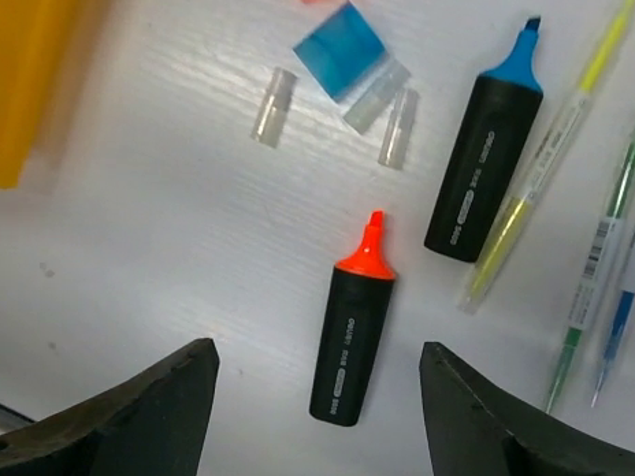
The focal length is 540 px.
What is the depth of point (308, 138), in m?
0.240
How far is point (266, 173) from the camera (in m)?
0.246
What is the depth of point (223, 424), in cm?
27.1
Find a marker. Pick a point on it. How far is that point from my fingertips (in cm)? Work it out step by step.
Where the fingertips would meet: pixel (314, 355), depth ≈ 14.9 cm
Marker: pixel (361, 282), depth ≈ 23.1 cm
Ahead = object depth - fingertip depth = 23.1 - 14.9 = 8.2 cm
Right of the fingertips ≈ 1.7 cm
Down from the fingertips ≈ -2.1 cm
Total distance = √(ahead² + right² + down²) = √(8.2² + 1.7² + (-2.1)²) = 8.6 cm
